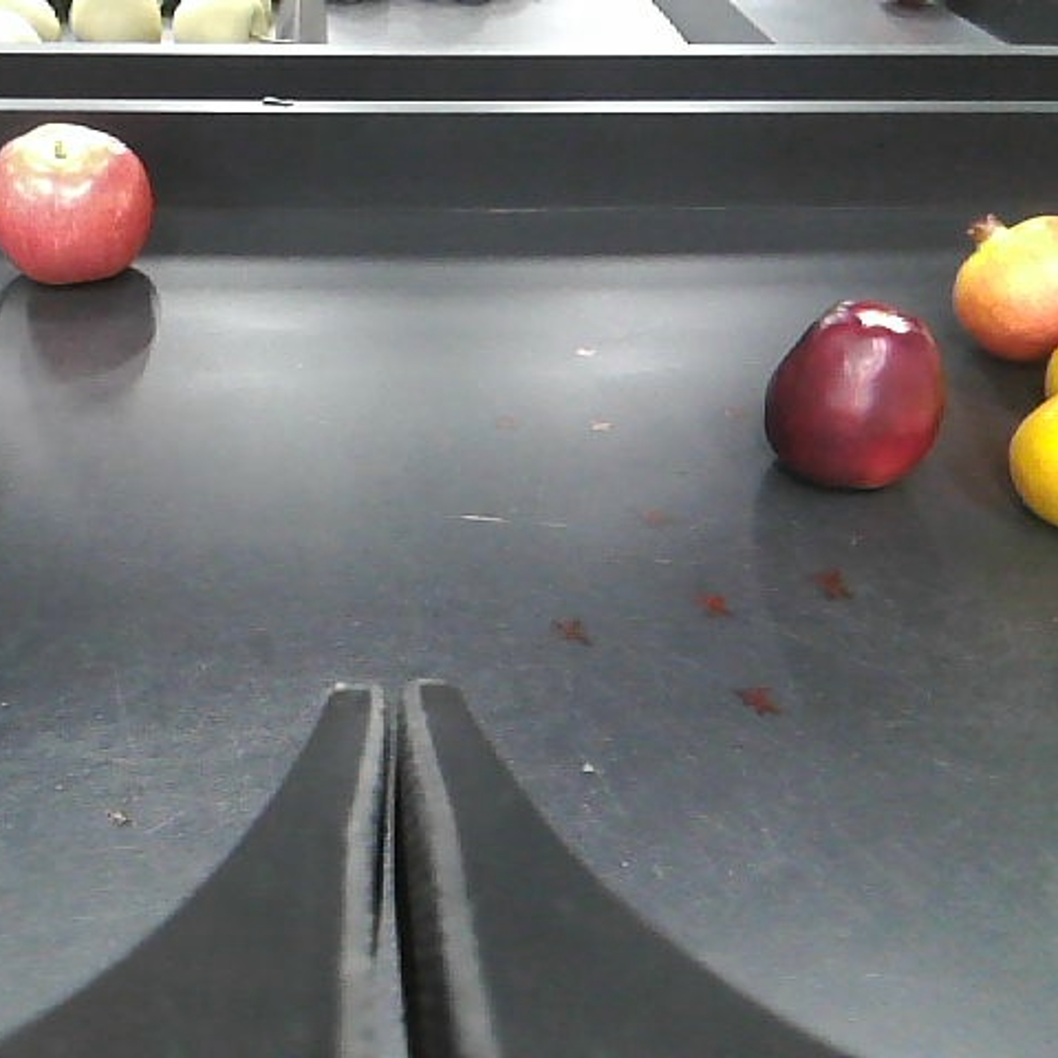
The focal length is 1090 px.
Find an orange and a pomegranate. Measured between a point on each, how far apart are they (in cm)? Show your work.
Orange: at (1056, 452), depth ≈ 48.9 cm
Pomegranate: at (1030, 289), depth ≈ 58.8 cm
Gap in the image plane ≈ 10.1 cm
Depth gap = 58.8 − 48.9 = 9.9 cm
Distance = √(gap in the image plane² + depth gap²) = √(10.1² + 9.9²) = 14.1 cm
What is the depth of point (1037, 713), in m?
0.43
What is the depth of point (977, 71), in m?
0.88
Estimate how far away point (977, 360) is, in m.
0.64
